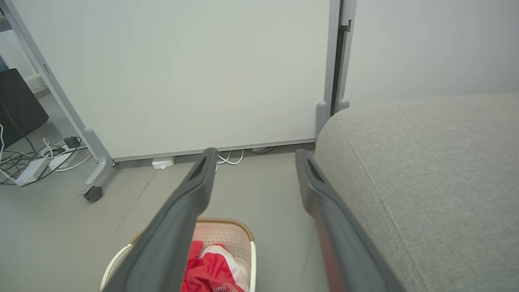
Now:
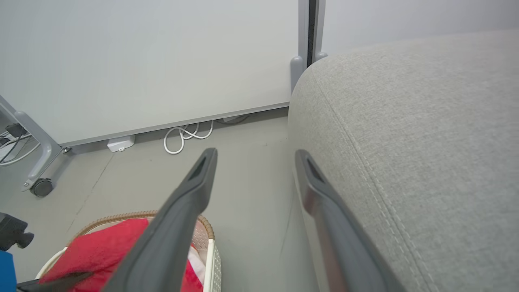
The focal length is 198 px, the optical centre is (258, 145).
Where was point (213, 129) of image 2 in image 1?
[243, 156]
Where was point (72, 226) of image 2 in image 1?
[118, 230]
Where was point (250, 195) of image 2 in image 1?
[276, 218]
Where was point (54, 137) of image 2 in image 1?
[110, 152]
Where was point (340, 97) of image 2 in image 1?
[360, 142]
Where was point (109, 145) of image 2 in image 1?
[153, 163]
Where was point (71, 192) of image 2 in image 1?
[118, 201]
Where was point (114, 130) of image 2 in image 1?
[158, 150]
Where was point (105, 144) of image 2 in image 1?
[149, 162]
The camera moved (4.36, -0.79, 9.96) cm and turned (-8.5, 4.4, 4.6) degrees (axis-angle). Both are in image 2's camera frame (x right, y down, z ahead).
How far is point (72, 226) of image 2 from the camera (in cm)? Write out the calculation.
Match in image 1: (118, 230)
Lens distortion: too large to triangulate
Estimated depth: about 56.1 cm
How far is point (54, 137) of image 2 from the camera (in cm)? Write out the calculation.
Match in image 1: (110, 152)
Lens distortion: too large to triangulate
Estimated depth: about 71.6 cm
